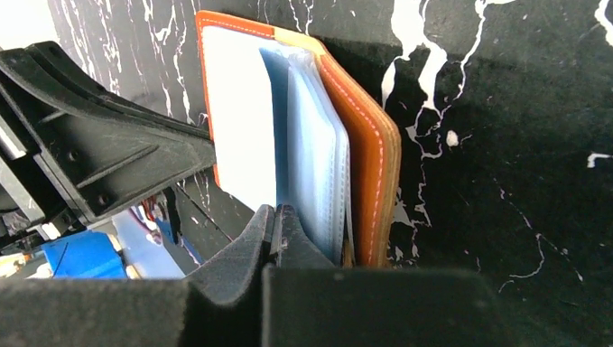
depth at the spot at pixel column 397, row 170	0.116 metres
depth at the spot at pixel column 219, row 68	0.183 metres
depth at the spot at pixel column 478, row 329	0.031 metres
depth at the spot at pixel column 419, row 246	0.140 metres
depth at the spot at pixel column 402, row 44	0.116 metres
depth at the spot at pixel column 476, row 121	0.108 metres
